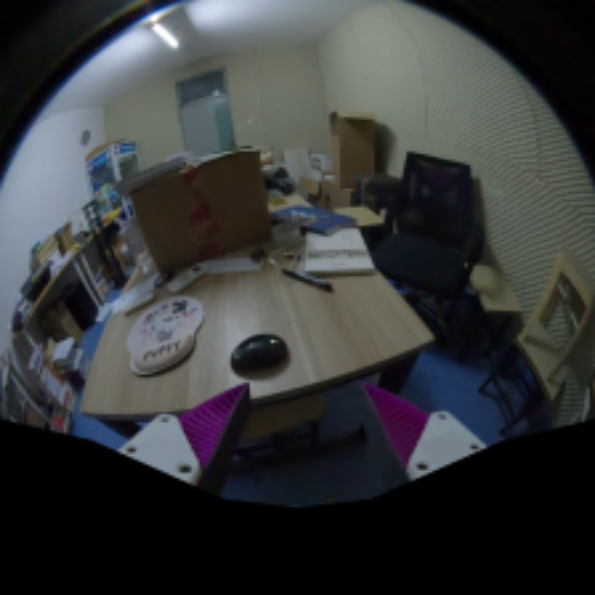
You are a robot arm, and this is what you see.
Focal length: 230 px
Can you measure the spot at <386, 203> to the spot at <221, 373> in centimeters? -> The distance separating the spot at <386, 203> and the spot at <221, 373> is roughly 194.0 centimeters.
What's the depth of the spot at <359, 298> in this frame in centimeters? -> The distance between the camera and the spot at <359, 298> comes out to 49.9 centimeters.
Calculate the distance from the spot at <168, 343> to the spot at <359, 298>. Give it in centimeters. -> The Euclidean distance from the spot at <168, 343> to the spot at <359, 298> measures 42.2 centimeters.
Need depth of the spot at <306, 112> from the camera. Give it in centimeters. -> The distance between the camera and the spot at <306, 112> comes out to 297.1 centimeters.
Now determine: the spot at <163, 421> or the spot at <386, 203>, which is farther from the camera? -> Of the spot at <163, 421> and the spot at <386, 203>, the one farther from the camera is the spot at <386, 203>.
